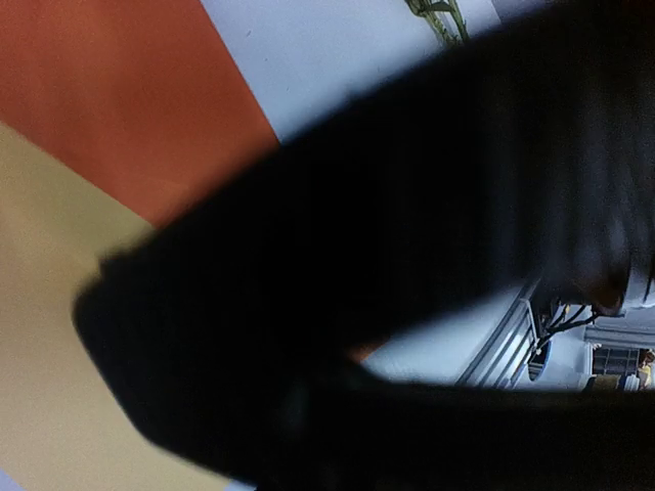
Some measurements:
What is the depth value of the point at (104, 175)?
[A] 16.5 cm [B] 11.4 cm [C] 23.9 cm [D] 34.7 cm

A

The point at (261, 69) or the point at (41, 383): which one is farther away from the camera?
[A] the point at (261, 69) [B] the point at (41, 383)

A

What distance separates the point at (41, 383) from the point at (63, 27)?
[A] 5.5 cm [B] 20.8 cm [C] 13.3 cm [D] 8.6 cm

B

